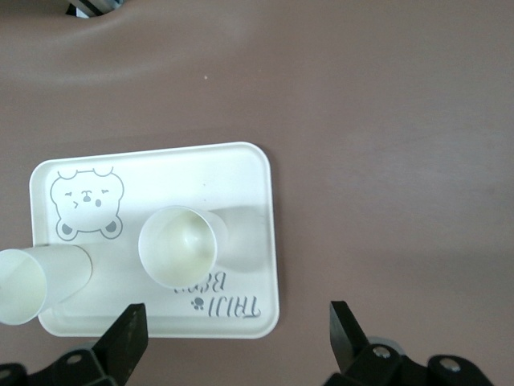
(1) gripper close to the tray at (91, 203): should it move right or left to back off?
Solution: right
(2) Is the cup past the 0.7 metres mark from the gripper's fingertips when measured in a straight line?
Solution: no
(3) Is the tray at (91, 203) located up or down from the cup, as seen in the picture?
Solution: up
(4) Does the gripper undershoot the tray at (91, 203) with its fingertips when it advances 0.4 metres in its pointing direction?
Solution: no
